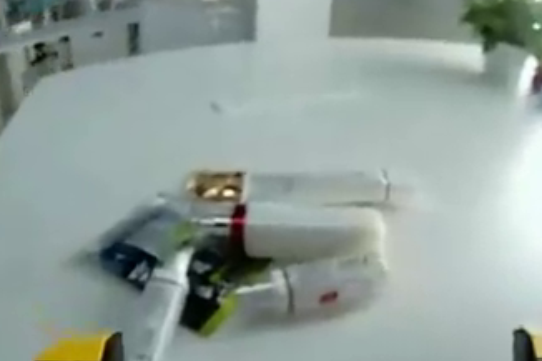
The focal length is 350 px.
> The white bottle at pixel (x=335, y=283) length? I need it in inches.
From one end to the other, the white bottle at pixel (x=335, y=283) is roughly 4.6 inches.
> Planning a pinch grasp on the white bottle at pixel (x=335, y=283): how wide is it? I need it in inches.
For the white bottle at pixel (x=335, y=283), the width is 1.5 inches.
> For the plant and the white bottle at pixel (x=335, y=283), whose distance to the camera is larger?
In terms of distance to the camera, between the plant and the white bottle at pixel (x=335, y=283) the larger belongs to the plant.
